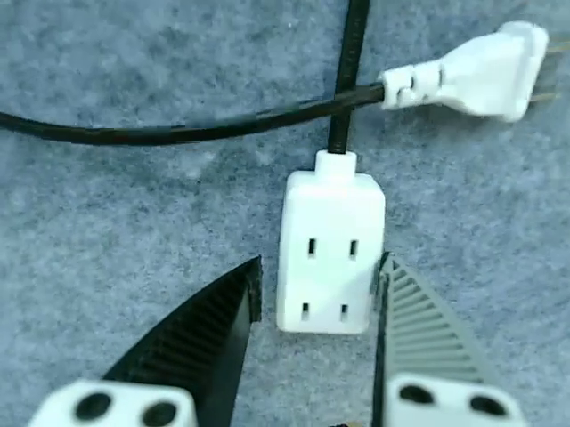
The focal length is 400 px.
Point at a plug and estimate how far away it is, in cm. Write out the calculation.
Location: (331, 242)
Edges: (325, 333), (337, 154)
Span in pixels = √((337 - 325)² + (333 - 154)²) = 179 px
Real span ≈ 5.6 cm
Depth = focal length × real span / span in pixels = 400 × 5.6 / 179 = 12.5 cm
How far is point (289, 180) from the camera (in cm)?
12.5
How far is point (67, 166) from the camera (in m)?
0.127
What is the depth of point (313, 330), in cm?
12.8
